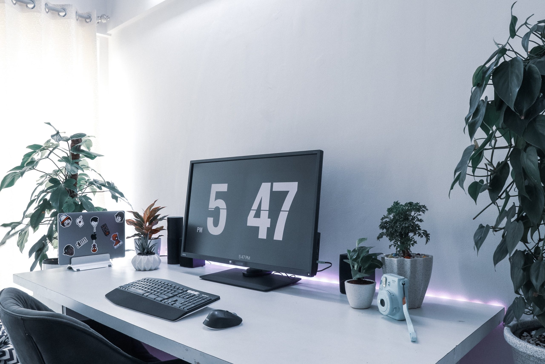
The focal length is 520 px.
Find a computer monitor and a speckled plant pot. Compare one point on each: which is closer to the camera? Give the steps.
Computer monitor: at (255, 216), depth ≈ 200.9 cm
Speckled plant pot: at (413, 274), depth ≈ 158.0 cm
Compare the depths: 158.0 < 200.9
Answer: speckled plant pot
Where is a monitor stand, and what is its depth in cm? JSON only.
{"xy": [250, 279], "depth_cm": 195.6}
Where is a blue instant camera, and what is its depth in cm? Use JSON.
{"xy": [392, 296], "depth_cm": 149.2}
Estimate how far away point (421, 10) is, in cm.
182.4
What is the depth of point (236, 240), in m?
2.05
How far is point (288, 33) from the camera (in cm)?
222.2
